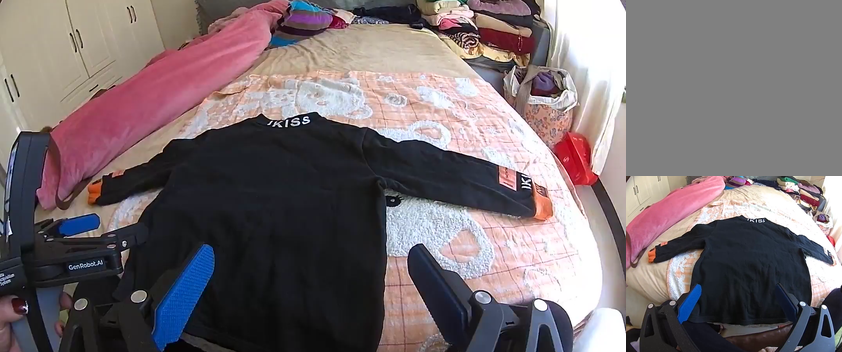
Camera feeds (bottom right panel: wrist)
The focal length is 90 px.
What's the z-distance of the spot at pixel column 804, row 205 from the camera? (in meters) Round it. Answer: 1.04 m
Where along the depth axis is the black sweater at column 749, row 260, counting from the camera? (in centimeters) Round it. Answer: 29 cm
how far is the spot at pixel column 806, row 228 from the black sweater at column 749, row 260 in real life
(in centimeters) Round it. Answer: 52 cm
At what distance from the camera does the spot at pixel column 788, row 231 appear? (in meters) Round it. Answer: 0.37 m
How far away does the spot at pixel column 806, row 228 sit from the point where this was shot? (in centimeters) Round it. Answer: 43 cm
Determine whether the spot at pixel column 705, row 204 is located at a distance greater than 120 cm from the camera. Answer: No
